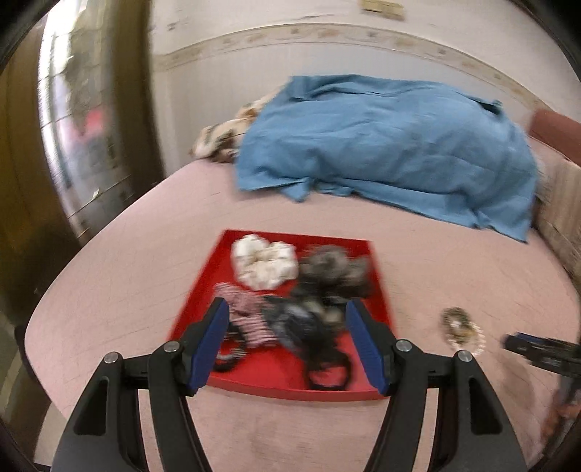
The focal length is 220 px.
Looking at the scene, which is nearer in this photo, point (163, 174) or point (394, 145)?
point (394, 145)

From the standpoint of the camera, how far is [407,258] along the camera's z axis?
357mm

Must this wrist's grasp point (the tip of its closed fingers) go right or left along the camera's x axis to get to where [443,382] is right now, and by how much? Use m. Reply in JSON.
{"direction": "right", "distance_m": 0.058}

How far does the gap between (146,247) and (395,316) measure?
43.9 centimetres

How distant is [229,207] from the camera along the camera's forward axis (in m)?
0.49

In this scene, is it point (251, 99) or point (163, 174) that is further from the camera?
point (163, 174)

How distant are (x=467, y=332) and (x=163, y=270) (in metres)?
0.47

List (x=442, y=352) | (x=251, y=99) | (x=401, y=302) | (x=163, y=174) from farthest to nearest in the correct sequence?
1. (x=163, y=174)
2. (x=251, y=99)
3. (x=401, y=302)
4. (x=442, y=352)

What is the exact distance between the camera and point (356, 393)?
0.16 m

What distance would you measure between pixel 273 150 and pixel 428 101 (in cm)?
51.9

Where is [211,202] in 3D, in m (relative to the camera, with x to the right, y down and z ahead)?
(-0.183, -0.098, 0.503)

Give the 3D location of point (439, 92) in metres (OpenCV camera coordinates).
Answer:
(0.511, -0.510, 0.489)

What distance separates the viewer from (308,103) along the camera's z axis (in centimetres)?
63.7

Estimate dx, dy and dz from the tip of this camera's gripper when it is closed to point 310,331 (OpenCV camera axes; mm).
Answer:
(22, 51, 75)

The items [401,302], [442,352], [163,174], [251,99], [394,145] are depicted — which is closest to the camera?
[442,352]

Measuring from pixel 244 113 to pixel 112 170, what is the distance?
611 millimetres

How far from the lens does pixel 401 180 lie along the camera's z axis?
1.685 feet

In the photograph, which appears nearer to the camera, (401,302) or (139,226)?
(401,302)

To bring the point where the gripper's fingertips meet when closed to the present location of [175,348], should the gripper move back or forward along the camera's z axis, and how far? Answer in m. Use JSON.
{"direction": "back", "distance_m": 0.059}

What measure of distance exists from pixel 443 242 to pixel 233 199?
1.618 feet

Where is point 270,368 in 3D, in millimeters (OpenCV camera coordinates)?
(-19, 130, 206)

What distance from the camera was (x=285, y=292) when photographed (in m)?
0.29

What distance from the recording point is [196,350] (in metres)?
0.07

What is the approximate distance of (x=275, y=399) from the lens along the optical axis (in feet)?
0.59

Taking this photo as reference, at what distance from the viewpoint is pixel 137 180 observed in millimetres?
838

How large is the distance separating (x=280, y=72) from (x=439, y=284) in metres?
0.90

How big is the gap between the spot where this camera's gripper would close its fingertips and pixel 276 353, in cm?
12.5
